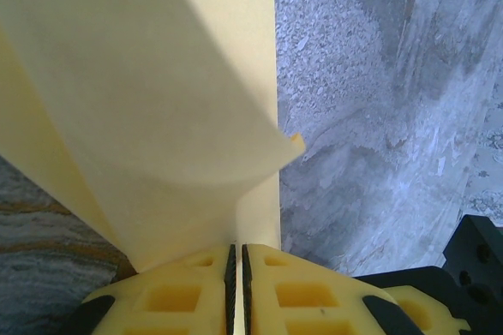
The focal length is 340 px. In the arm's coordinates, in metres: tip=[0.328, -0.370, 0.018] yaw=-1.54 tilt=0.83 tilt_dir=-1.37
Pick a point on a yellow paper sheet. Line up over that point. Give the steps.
Yellow paper sheet: pixel (147, 64)
Spot straight below the gripper: (225, 255)
Offset right in the image: about -0.022 m
Offset up in the image: about 0.056 m
Image right, in the arm's axes = (cos(yaw), sin(yaw)) = (cos(-1.54), sin(-1.54)) = (0.031, -1.000)
Image up, in the arm's axes = (-sin(yaw), cos(yaw)) = (1.000, 0.031)
Move = offset right * image right + offset up * image up = -0.022 * (0.031, -1.000) + 0.056 * (1.000, 0.031) = (0.055, 0.024) m
Goal = tip + move = (0.328, -0.370) + (0.055, 0.024) = (0.383, -0.346) m
Distance to move = sqrt(0.055^2 + 0.024^2) = 0.060 m
Lined up already (within 0.02 m)? 0.060 >= 0.02, so no
